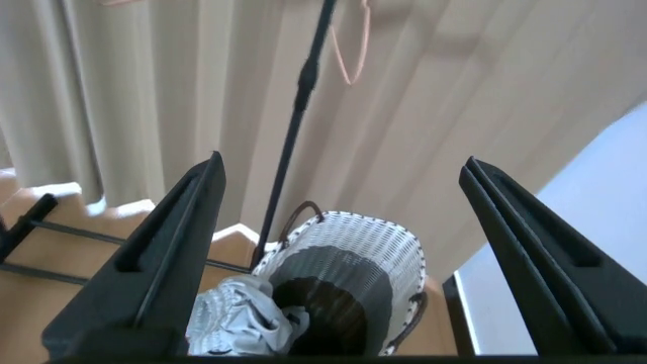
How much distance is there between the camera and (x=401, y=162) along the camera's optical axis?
1.002 meters

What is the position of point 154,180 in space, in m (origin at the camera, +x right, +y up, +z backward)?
(-0.568, 0.000, -1.129)

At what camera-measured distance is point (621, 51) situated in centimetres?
74.9

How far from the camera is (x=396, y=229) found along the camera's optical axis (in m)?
0.928

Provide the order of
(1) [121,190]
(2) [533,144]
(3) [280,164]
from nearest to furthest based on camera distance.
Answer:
(3) [280,164] → (2) [533,144] → (1) [121,190]

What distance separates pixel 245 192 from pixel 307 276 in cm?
36.4

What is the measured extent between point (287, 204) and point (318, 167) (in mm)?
207

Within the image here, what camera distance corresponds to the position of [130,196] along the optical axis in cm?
120.4

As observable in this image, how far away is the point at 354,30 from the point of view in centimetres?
75.5

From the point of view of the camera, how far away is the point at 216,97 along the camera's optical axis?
0.885m

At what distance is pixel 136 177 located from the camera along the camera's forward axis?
3.785 ft

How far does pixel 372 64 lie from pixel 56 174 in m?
1.155

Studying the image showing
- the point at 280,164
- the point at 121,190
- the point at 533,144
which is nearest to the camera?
the point at 280,164

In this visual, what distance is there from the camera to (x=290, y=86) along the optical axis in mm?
869

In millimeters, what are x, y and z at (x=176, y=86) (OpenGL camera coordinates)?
(-388, 256, -891)

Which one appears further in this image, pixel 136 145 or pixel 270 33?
pixel 136 145

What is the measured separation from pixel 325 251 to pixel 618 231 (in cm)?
74.4

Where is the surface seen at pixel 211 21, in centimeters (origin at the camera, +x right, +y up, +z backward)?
(-25.3, 37.4, -77.1)

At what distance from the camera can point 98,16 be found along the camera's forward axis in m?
0.776

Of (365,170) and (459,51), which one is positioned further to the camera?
(365,170)

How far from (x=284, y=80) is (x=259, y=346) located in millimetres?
624

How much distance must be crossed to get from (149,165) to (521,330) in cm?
128.8

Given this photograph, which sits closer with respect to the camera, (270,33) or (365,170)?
(270,33)
